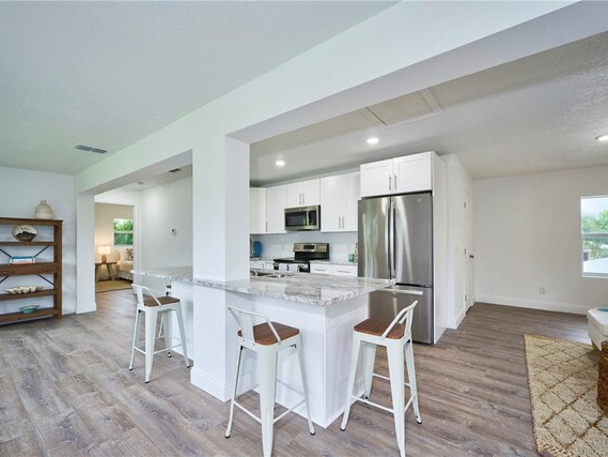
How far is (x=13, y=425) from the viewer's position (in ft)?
6.48

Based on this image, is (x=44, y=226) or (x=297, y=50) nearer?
(x=297, y=50)

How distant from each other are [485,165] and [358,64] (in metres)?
3.96

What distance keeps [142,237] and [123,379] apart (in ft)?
16.4

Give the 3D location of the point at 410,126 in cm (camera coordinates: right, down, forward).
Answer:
(107, -102, 302)

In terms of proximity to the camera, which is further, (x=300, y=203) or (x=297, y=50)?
(x=300, y=203)

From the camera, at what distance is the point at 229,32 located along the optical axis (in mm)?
1619

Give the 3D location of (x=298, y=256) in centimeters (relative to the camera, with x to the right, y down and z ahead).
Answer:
(-11, 51, 544)

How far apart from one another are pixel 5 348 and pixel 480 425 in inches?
191

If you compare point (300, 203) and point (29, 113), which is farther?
point (300, 203)

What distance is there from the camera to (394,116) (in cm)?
274

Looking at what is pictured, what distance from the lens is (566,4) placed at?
3.51ft

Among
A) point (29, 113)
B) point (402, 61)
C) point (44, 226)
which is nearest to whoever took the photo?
point (402, 61)

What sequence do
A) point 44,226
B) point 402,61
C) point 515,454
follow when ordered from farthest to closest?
point 44,226 → point 515,454 → point 402,61

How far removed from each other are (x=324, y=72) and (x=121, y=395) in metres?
2.83

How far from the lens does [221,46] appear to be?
174cm

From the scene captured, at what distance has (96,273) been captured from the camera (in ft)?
27.6

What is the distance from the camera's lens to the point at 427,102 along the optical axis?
2.43 m

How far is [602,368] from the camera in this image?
229 centimetres

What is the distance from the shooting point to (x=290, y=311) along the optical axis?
2.19 metres

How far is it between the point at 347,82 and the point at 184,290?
260 cm

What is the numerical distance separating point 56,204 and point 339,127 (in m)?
4.95

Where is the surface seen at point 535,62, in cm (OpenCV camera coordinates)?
(149, -107, 196)
